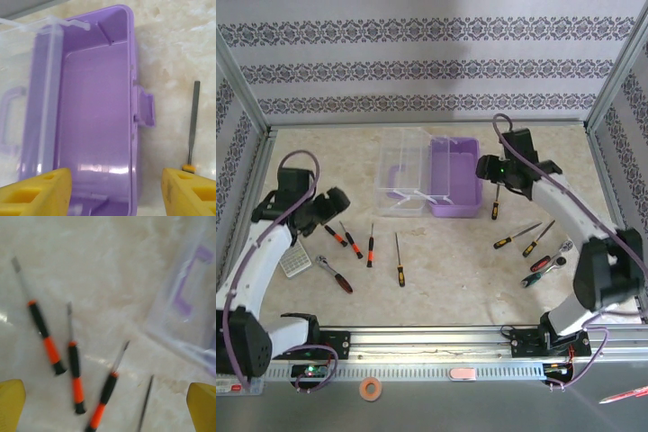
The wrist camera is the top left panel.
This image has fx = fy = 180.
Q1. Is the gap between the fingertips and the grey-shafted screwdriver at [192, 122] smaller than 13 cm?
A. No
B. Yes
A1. A. No

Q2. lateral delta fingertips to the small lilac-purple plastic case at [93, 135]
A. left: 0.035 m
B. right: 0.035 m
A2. A. left: 0.035 m

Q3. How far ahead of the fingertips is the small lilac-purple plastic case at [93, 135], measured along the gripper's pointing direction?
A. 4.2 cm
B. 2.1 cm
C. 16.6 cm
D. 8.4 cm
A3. C. 16.6 cm

